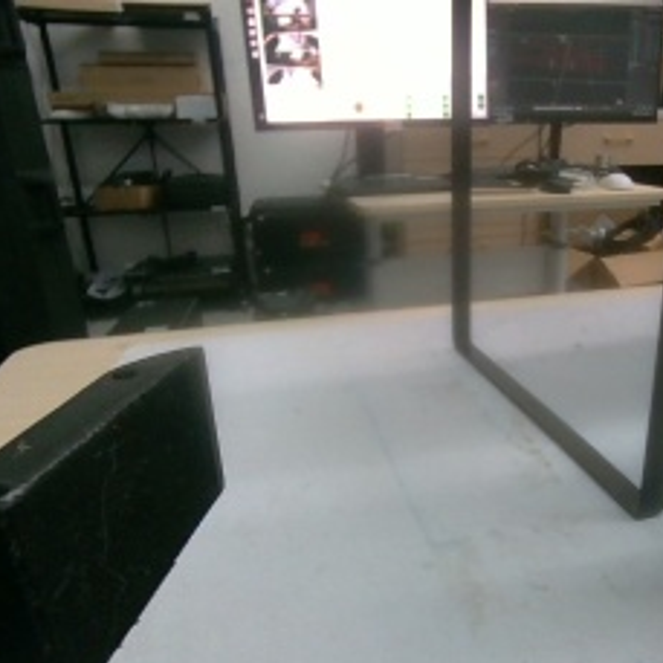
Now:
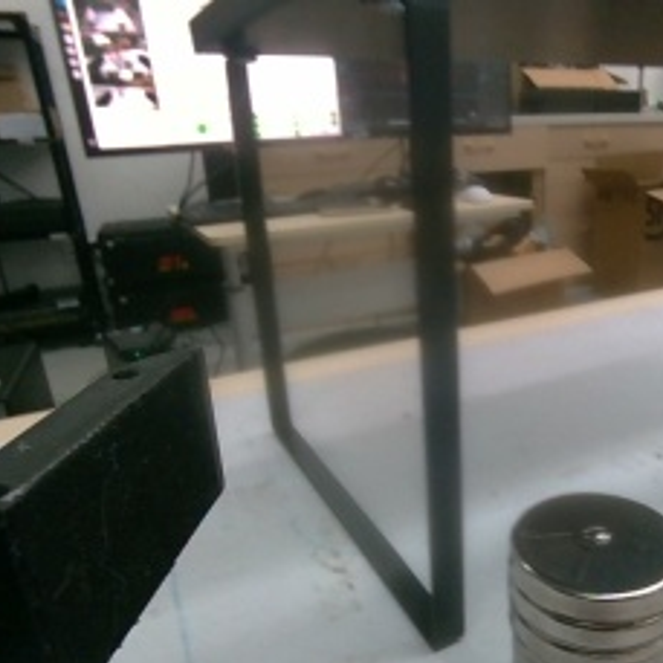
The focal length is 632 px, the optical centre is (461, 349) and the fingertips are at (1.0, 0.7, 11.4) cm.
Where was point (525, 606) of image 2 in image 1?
out of view
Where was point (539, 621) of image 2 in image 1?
out of view
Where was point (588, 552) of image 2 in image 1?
out of view
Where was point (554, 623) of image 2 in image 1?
out of view
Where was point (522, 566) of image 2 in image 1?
out of view
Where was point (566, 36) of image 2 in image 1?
out of view
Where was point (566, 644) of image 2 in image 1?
out of view
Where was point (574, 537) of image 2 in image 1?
out of view
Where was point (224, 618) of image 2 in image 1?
[434, 474]
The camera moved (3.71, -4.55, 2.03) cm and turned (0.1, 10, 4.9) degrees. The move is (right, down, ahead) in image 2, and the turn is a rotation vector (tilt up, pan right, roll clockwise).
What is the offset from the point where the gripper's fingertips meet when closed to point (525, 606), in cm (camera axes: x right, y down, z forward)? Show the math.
Match in image 1: out of view, so can't triangulate
Depth ≈ 13.8 cm
Right of the camera = (x − centre x) × depth ÷ focal length = (525 − 461) × 13.8 ÷ 632 = 1.4 cm
Down from the camera = (y − centre y) × depth ÷ focal length = (606 − 349) × 13.8 ÷ 632 = 5.6 cm
Offset = (right, down, depth) − fingertips = (1.4, 5.6, 13.8) − (1.0, 0.7, 11.4) = (0.4, 4.9, 2.4) cm
Between the fingers? no
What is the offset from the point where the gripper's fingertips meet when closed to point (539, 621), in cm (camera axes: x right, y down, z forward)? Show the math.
Match in image 1: out of view, so can't triangulate
Depth ≈ 13.6 cm
Right of the camera = (x − centre x) × depth ÷ focal length = (539 − 461) × 13.6 ÷ 632 = 1.7 cm
Down from the camera = (y − centre y) × depth ÷ focal length = (621 − 349) × 13.6 ÷ 632 = 5.9 cm
Offset = (right, down, depth) − fingertips = (1.7, 5.9, 13.6) − (1.0, 0.7, 11.4) = (0.7, 5.2, 2.2) cm
Between the fingers? no
